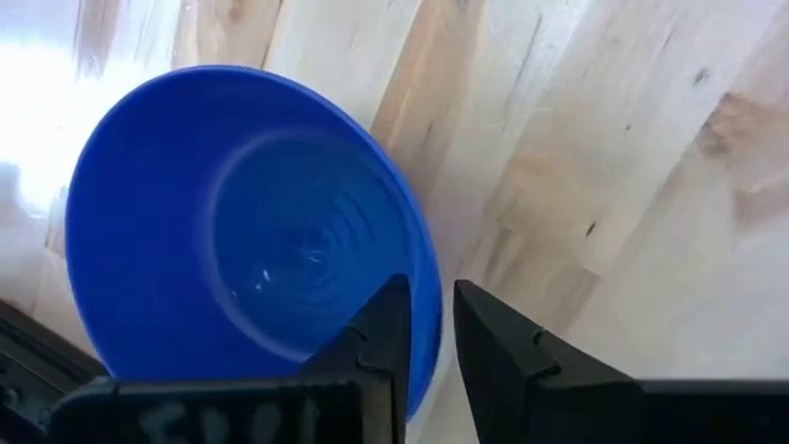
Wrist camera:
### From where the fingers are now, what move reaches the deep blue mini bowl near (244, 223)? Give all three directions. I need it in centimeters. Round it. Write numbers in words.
seven centimetres to the left; one centimetre up; four centimetres forward

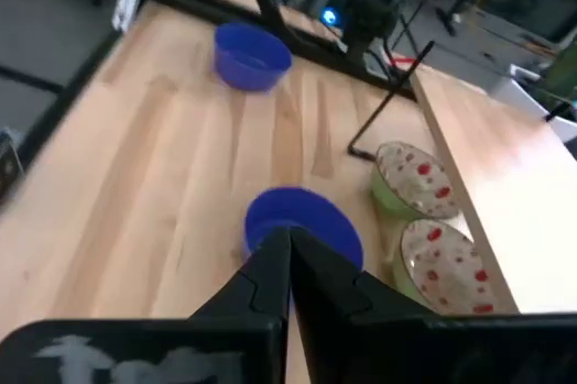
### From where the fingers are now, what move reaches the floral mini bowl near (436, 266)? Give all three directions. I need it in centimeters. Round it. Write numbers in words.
eighteen centimetres to the right; seventeen centimetres down; twenty-five centimetres forward

